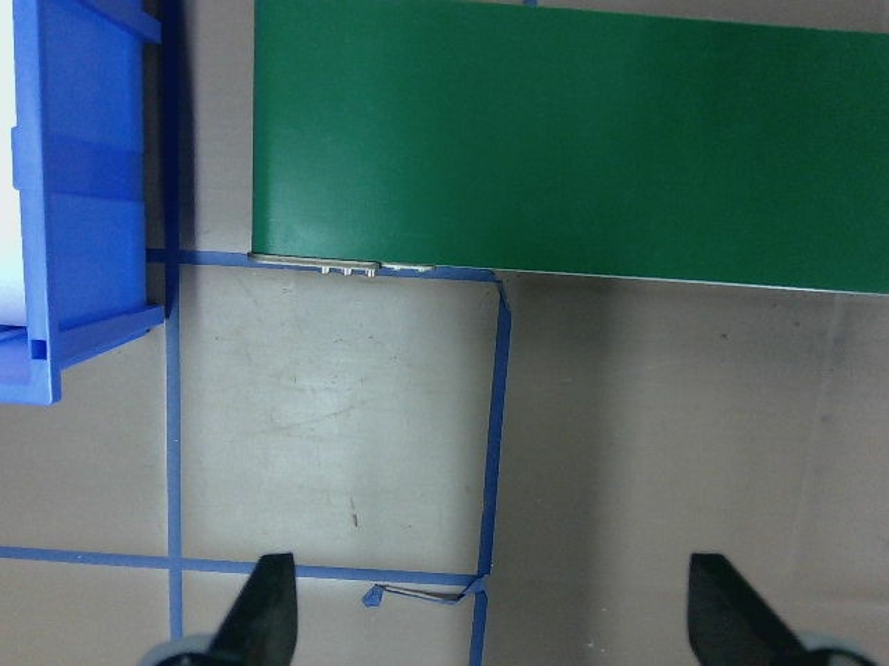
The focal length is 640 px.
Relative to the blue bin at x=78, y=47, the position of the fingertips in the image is lower.
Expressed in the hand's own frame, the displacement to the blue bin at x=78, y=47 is 217 millimetres to the left, 193 millimetres up and 213 millimetres forward.
